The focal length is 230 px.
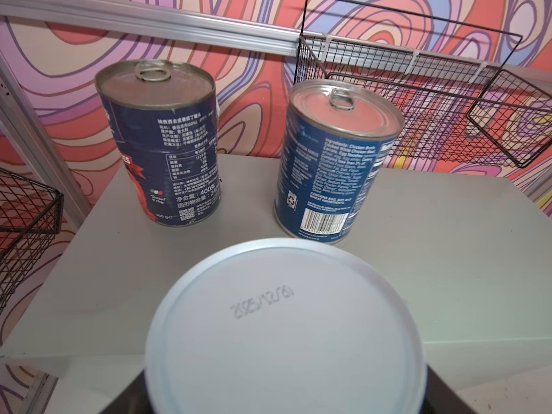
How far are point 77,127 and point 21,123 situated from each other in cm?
6.7

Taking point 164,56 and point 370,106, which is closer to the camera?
point 370,106

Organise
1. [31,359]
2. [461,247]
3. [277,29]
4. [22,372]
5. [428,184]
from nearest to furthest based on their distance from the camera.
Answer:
1. [31,359]
2. [461,247]
3. [428,184]
4. [277,29]
5. [22,372]

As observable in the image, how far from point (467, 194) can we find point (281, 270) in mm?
341

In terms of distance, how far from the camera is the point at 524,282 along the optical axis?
21.7cm

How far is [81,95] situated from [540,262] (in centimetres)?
67.1

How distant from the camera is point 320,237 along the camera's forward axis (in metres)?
0.209

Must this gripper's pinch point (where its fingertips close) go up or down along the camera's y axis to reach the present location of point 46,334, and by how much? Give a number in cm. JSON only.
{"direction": "down", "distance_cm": 2.5}

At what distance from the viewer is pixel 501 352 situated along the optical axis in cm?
21.0

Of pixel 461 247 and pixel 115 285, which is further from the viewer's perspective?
pixel 461 247

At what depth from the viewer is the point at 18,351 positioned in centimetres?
14.6

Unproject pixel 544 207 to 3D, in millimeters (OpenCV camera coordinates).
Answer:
(787, 3, 643)

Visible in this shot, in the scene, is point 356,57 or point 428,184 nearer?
point 428,184

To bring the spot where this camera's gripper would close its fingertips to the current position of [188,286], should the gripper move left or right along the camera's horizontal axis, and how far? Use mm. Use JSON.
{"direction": "left", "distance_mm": 31}

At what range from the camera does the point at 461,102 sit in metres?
0.468

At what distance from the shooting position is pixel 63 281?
6.86 inches

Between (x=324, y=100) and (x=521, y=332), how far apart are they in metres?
0.239

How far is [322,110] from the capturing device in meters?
0.159

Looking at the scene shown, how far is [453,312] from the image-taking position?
0.189 m

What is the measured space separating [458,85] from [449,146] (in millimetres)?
157

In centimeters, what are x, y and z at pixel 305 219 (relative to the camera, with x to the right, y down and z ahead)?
(2.6, 1.0, 19.7)

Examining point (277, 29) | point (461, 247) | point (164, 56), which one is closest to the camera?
point (461, 247)

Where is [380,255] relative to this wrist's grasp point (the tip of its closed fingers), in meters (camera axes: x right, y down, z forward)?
(0.098, -0.006, 0.125)

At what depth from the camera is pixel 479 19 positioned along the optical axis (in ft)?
1.236

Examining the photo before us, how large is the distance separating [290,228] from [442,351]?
6.50 inches

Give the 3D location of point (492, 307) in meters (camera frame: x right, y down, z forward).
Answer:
(0.190, 0.083, 0.196)

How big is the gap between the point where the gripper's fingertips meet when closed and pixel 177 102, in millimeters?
137
